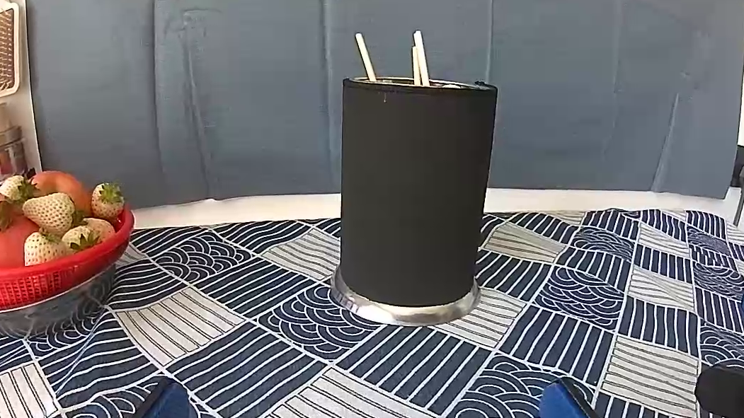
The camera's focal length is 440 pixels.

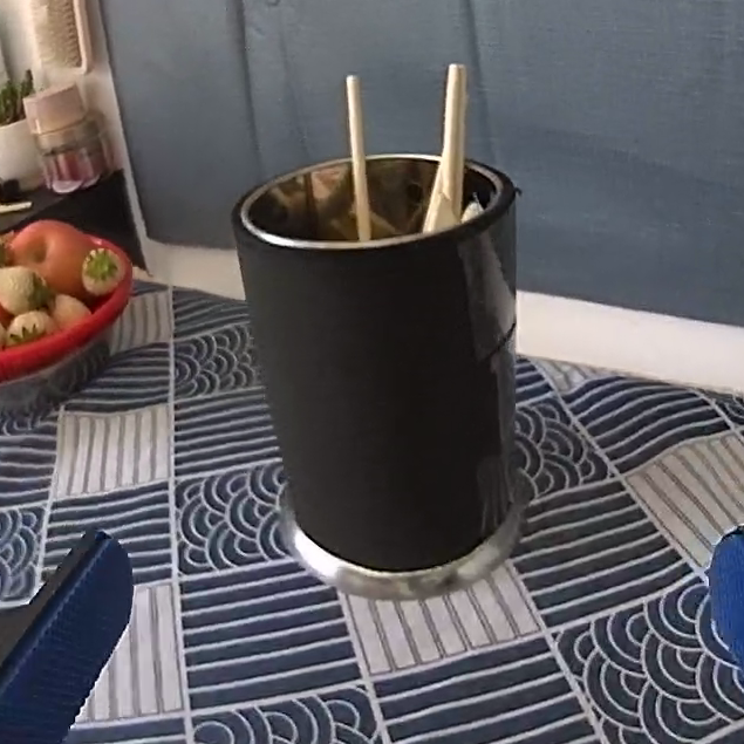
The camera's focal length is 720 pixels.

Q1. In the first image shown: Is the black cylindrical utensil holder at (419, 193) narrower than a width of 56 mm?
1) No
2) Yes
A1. 1

